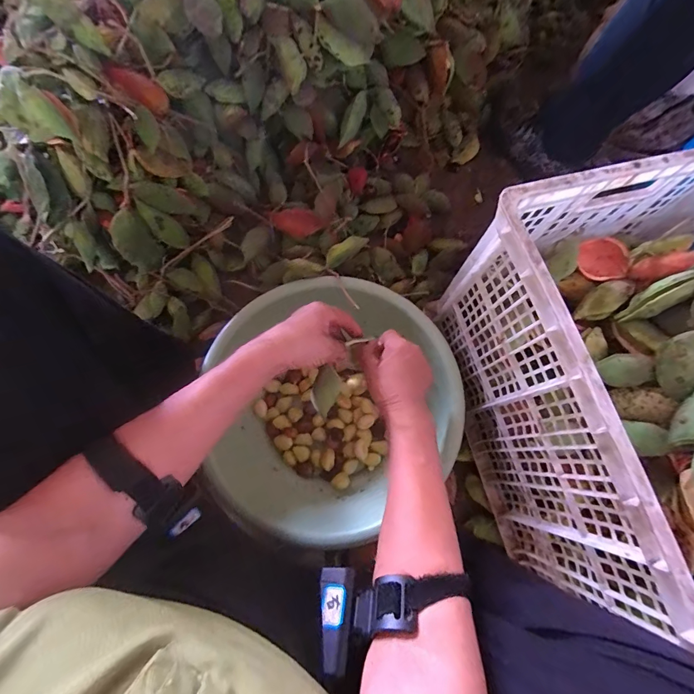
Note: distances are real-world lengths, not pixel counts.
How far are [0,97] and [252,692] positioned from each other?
738 millimetres

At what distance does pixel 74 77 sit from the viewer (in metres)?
0.493

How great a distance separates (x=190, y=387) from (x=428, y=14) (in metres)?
0.611

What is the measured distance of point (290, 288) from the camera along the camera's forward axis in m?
0.556

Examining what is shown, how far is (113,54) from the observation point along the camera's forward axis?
0.527 meters

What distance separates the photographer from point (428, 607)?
25.9cm

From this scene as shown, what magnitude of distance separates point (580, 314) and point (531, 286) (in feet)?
0.537

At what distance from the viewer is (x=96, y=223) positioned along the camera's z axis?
0.599 meters

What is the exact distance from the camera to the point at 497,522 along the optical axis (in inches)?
21.17

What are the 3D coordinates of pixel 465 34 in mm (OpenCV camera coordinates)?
(195, -515, 602)

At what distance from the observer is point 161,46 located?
0.525 m

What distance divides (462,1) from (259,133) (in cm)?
37.9

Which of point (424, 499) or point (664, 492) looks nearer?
point (424, 499)

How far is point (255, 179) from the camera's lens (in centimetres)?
69.2

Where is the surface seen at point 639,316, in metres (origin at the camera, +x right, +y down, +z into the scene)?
(0.356, -0.038, 0.445)

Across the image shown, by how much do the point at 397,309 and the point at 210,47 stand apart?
454mm

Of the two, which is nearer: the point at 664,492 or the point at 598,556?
the point at 598,556

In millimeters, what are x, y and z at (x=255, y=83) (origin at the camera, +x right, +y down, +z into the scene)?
(-144, -417, 578)

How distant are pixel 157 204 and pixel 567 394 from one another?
0.635m

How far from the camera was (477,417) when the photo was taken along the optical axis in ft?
1.829

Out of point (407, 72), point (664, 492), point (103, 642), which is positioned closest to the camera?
point (103, 642)

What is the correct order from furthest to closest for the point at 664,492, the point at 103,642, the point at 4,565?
1. the point at 664,492
2. the point at 4,565
3. the point at 103,642

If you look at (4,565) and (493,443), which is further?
(493,443)
